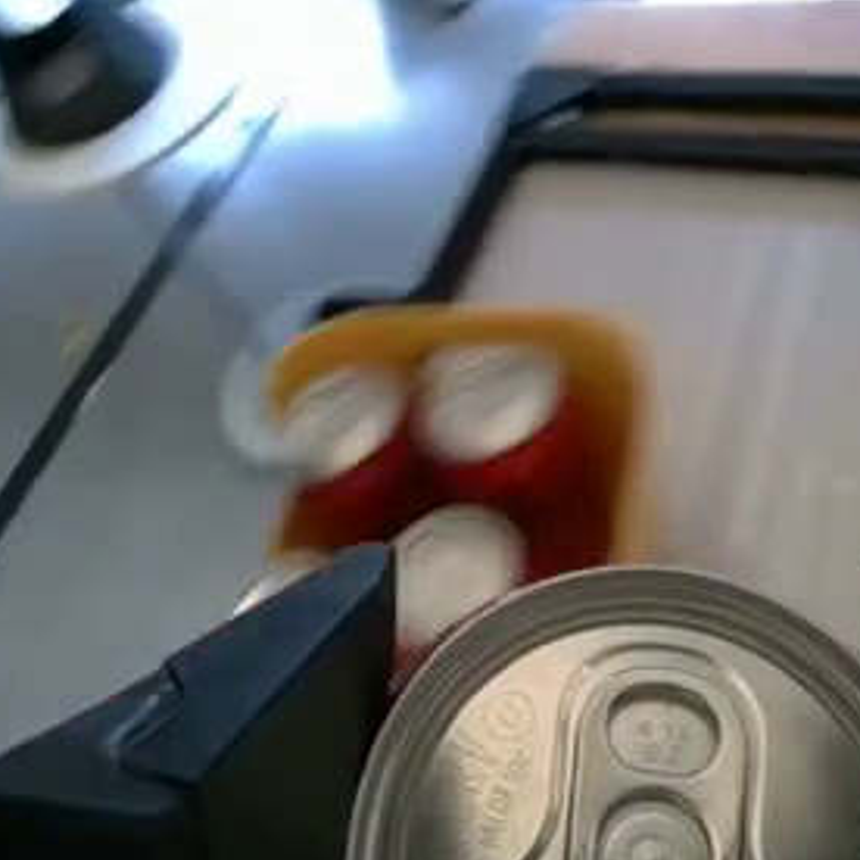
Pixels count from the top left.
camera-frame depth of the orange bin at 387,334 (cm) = 46
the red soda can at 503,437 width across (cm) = 7
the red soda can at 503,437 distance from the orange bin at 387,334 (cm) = 9
